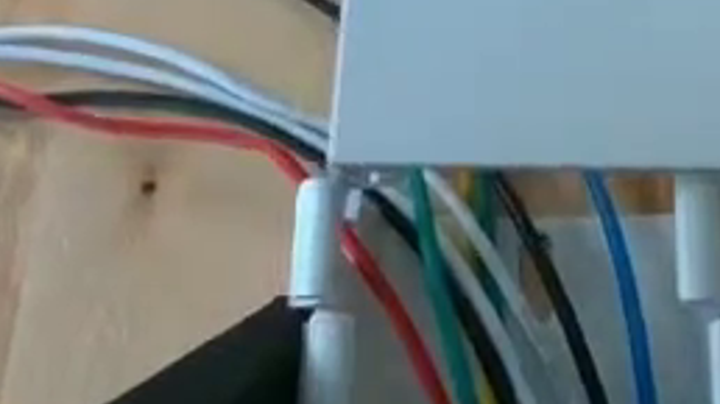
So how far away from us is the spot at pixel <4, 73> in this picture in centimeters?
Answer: 17.0 cm.
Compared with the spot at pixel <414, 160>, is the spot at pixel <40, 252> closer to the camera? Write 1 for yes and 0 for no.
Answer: 0
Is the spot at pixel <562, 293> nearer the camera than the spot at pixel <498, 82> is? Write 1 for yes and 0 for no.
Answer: 0
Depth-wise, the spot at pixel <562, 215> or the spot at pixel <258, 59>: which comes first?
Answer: The spot at pixel <562, 215>.
